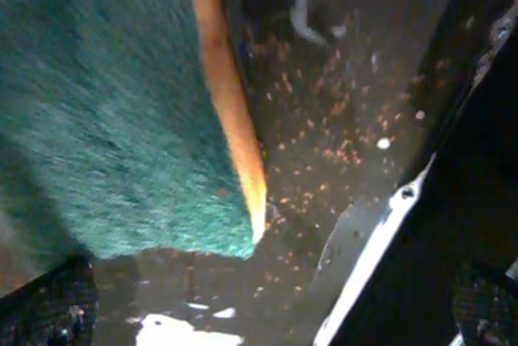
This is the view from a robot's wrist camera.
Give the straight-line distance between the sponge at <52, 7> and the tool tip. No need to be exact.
The sponge at <52, 7> is 7 centimeters away.
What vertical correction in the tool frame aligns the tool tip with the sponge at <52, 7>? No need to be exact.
It's 6 centimeters up.
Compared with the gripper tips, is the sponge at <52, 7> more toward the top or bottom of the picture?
The sponge at <52, 7> is nearer the top of the picture than the gripper tips.
